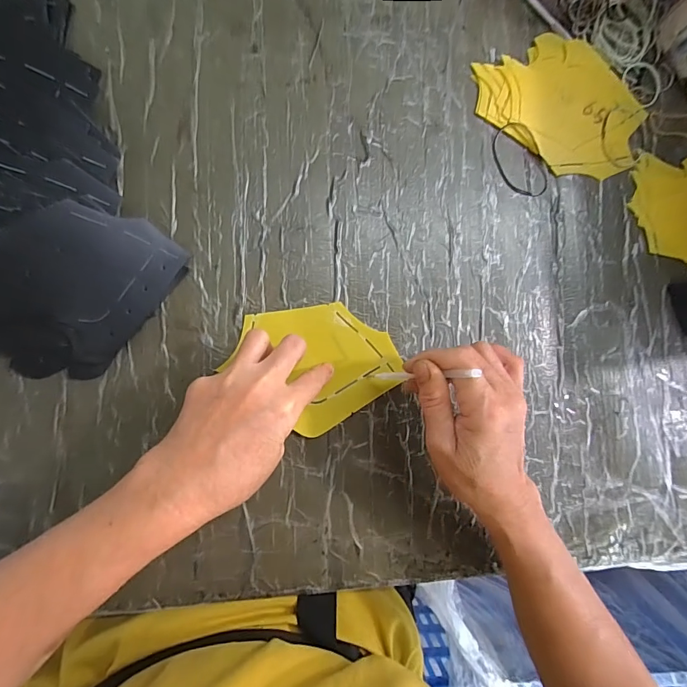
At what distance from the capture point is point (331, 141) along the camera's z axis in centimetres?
35.3

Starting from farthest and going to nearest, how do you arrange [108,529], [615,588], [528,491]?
[615,588] → [528,491] → [108,529]

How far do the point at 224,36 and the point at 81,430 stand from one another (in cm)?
34.2

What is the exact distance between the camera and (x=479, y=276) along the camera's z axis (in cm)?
36.4

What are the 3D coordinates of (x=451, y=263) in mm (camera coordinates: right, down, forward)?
(96, -71, 362)

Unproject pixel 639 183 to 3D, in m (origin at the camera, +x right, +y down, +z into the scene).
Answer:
(0.281, -0.152, 0.386)

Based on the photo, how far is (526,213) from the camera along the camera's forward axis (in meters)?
0.37

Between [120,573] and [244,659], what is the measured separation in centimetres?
9.9

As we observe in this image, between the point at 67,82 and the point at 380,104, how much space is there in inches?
9.57

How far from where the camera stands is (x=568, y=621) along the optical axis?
271mm

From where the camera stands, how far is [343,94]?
357 millimetres

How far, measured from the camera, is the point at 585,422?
0.36 m

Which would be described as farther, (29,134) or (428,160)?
(428,160)

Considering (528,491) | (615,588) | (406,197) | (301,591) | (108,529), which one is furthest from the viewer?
(615,588)

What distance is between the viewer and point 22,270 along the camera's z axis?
0.28 metres

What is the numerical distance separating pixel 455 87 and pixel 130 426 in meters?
0.40

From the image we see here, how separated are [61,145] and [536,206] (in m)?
0.39

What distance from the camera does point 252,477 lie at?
248 millimetres

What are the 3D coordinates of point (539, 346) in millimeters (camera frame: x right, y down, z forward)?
(175, 3, 365)

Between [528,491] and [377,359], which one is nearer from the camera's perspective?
[528,491]

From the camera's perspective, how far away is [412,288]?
35.6 centimetres

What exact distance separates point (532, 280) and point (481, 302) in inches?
2.08

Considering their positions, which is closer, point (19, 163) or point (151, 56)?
point (19, 163)
